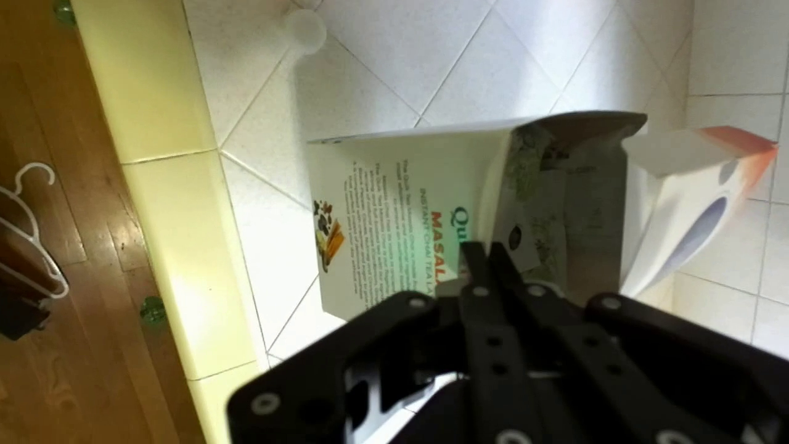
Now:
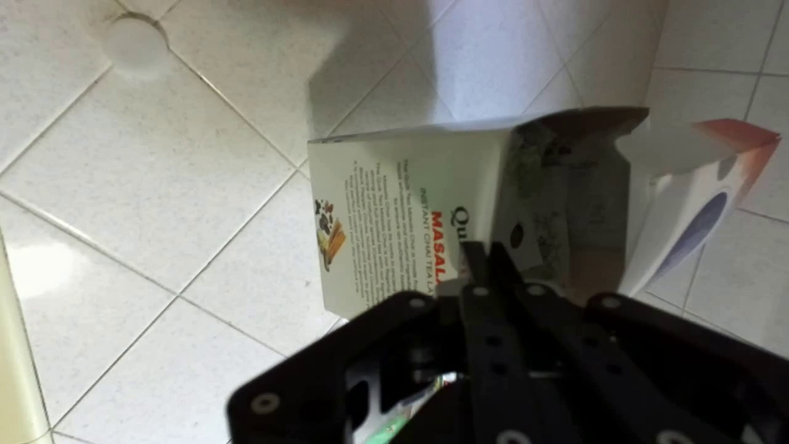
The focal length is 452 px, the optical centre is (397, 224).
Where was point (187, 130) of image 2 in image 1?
[341, 93]
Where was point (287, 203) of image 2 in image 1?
hidden
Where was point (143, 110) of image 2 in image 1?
[311, 81]
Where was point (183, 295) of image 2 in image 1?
hidden
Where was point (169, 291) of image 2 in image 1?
hidden
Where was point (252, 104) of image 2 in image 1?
[383, 66]
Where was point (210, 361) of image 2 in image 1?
hidden
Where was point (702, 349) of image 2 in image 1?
on the gripper
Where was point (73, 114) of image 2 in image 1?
[267, 89]
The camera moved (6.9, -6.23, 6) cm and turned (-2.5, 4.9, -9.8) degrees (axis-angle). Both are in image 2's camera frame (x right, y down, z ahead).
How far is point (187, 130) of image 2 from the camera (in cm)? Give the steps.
Same point in image 1: (341, 93)
Lens distortion: small
Corrected for the turn = (341, 93) rotated by (2.5, -4.9, 9.8) degrees = (326, 58)
Shift in x = 326 - 187 = 139 px
Pixels from centre = 326 - 397 = -71 px
Depth = (focal length * move right - pixels from centre * move ahead) / shift = (452 * 6.9 - (-71) * 6) / 139 = (3118.8 - (-426)) / 139 = 3544.8 / 139 = 25.5 cm
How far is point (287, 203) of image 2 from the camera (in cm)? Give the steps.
Same point in image 1: hidden, so can't triangulate
Estimated depth ≈ 30.1 cm
